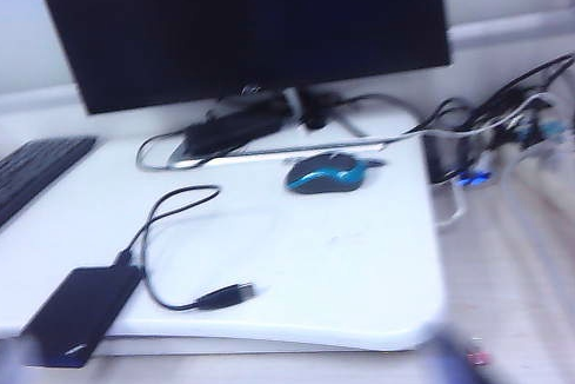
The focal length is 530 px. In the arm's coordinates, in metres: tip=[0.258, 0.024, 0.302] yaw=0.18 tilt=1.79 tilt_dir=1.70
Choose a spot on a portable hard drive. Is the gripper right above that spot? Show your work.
Portable hard drive: at (80, 313)
Where the gripper would land: below the image
Offset right in the image ≈ -0.226 m
Offset up in the image ≈ 0.324 m
Image right, in the arm's axes = (cos(yaw), sin(yaw)) = (cos(0.18), sin(0.18)) = (0.984, 0.179)
Image up, in the arm's axes = (-sin(yaw), cos(yaw)) = (-0.179, 0.984)
Move = offset right × image right + offset up × image up = -0.226 × (0.984, 0.179) + 0.324 × (-0.179, 0.984) = (-0.280, 0.278) m
Target = tip + move = (0.258, 0.024) + (-0.280, 0.278) = (-0.022, 0.302) m
Length of the move = √((-0.280)² + 0.278²) = 0.395 m
Lined up (within 0.02 m)? 0.395 ≥ 0.02, so no
